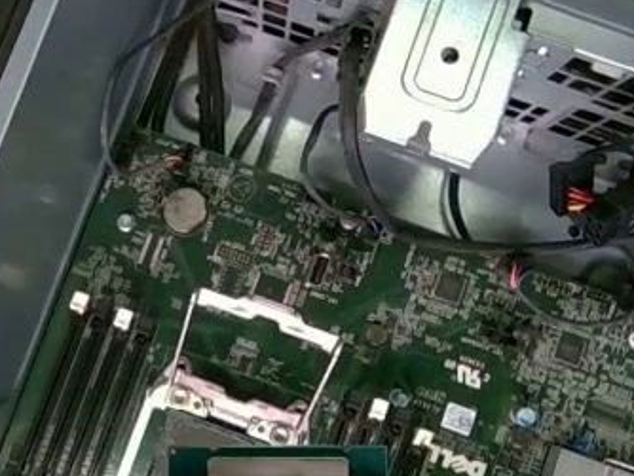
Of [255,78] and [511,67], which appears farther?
[255,78]

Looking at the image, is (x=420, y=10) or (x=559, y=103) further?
(x=559, y=103)

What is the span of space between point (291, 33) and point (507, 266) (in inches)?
5.59

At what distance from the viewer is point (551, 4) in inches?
10.80

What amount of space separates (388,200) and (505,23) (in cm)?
10.9

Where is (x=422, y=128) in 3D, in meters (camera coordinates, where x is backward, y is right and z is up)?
(-0.264, 0.035, 0.038)

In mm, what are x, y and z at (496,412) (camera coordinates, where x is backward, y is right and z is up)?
(-339, 78, -77)

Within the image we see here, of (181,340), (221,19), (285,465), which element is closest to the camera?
(285,465)

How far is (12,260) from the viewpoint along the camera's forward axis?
0.833 ft

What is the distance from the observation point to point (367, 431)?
327 mm

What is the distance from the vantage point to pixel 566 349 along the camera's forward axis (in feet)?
1.129

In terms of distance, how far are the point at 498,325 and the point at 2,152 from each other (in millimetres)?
231

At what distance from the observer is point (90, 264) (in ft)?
1.084

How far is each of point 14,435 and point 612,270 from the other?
28.2 cm

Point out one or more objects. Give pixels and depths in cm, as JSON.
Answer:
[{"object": "cpu cover", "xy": [270, 315], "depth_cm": 33.5}]

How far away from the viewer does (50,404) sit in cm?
32.0

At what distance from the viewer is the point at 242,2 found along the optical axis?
0.326 metres

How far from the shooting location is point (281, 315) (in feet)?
1.100
